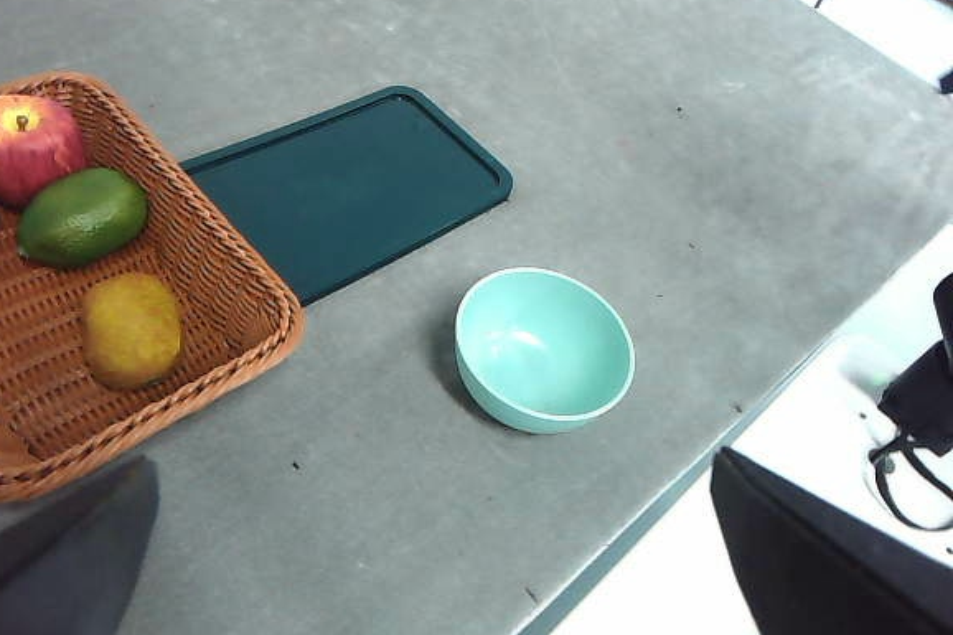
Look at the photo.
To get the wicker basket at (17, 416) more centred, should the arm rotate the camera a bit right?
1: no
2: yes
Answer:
1
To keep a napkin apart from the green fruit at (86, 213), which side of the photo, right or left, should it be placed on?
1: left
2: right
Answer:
2
